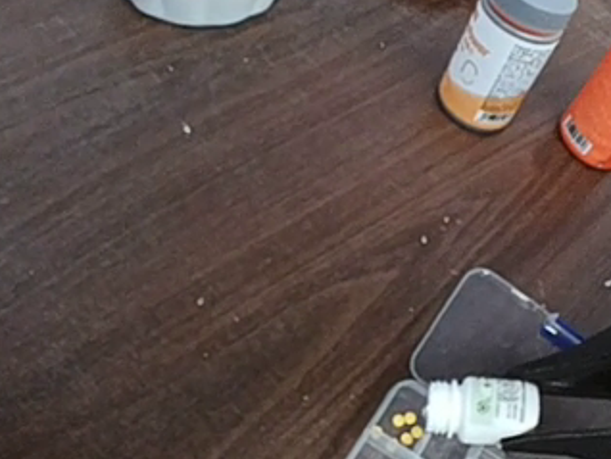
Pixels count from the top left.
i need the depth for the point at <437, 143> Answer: 0.405 m.
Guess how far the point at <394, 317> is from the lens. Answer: 0.333 m.
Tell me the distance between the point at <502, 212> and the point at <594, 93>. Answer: 0.106 m.
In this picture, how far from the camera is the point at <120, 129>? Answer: 0.370 m.
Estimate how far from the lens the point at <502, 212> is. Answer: 0.385 m.
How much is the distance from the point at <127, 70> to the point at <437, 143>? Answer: 0.201 m.
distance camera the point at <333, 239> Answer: 0.352 m.
